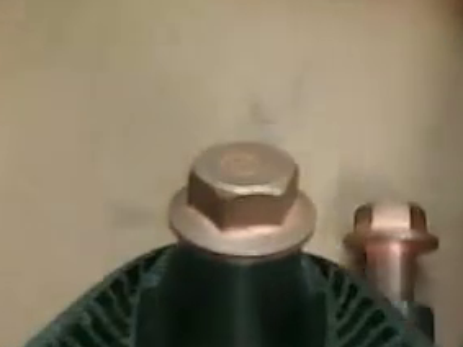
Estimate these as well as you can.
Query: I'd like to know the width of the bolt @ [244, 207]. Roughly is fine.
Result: roughly 19 millimetres
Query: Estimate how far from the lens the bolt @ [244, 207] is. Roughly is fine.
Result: roughly 97 millimetres
